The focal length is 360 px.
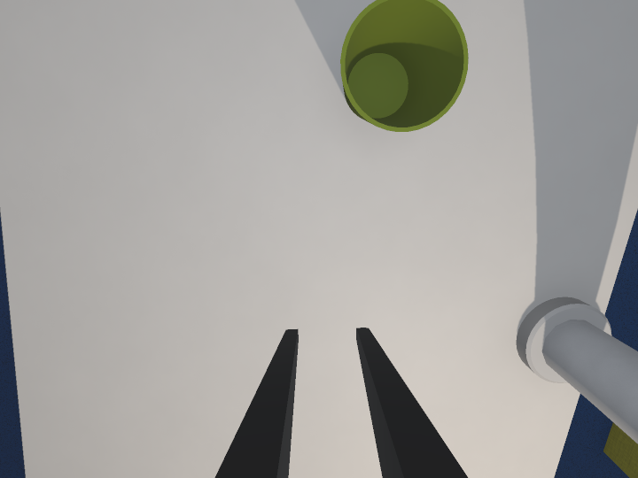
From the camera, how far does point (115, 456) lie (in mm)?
392

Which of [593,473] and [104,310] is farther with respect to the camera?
[593,473]

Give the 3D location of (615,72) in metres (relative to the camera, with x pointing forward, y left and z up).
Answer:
(0.327, -0.266, 0.150)

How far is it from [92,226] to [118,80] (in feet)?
0.429

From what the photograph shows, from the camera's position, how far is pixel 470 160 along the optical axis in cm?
33.8

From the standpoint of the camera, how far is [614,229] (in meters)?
0.363

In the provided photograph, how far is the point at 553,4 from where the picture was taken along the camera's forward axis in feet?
1.020

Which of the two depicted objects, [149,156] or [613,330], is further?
[613,330]

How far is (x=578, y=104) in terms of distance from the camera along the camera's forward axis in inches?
13.06

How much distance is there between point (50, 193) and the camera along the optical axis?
324 millimetres

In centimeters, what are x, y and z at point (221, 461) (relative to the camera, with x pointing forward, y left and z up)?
(40.1, 10.8, -24.6)

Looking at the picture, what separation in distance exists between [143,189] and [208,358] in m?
0.178

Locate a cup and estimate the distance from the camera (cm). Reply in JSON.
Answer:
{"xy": [403, 64], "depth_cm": 30.9}

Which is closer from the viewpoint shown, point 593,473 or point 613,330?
point 613,330

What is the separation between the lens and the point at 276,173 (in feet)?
1.087

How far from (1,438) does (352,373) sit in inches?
52.23

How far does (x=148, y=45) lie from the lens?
30.1cm

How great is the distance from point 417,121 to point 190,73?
0.194 meters
